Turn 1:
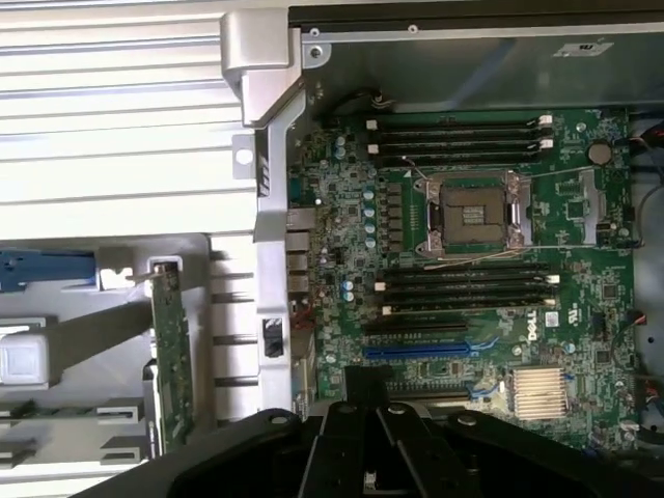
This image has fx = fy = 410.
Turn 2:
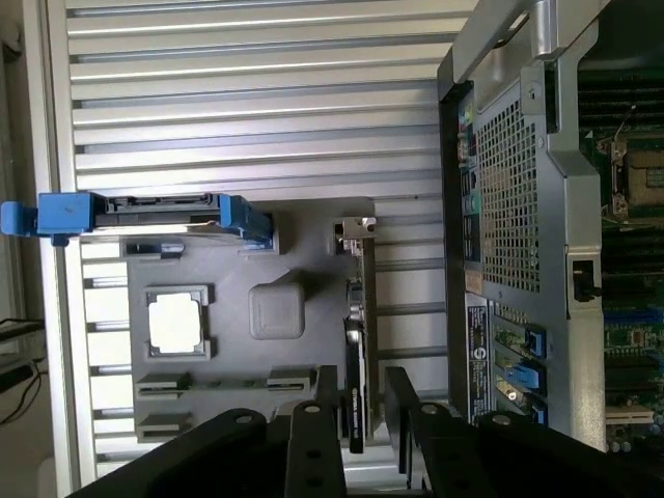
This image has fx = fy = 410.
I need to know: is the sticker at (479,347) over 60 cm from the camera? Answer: No.
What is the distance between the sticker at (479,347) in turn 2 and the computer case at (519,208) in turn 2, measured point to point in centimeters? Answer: About 15 cm.
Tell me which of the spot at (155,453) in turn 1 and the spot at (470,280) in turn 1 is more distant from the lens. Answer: The spot at (470,280) in turn 1.
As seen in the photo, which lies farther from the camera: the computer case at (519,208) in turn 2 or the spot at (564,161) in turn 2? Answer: The computer case at (519,208) in turn 2.
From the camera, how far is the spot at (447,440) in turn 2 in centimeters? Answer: About 9 cm.
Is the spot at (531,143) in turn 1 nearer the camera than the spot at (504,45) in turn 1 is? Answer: No.
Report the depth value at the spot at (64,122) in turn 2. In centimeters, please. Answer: About 36 cm.
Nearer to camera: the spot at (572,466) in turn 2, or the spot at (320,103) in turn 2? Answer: The spot at (572,466) in turn 2.
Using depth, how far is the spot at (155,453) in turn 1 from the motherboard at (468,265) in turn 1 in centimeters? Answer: About 29 cm.
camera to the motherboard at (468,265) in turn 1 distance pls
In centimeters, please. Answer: About 36 cm.
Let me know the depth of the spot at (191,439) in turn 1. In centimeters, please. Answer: About 35 cm.
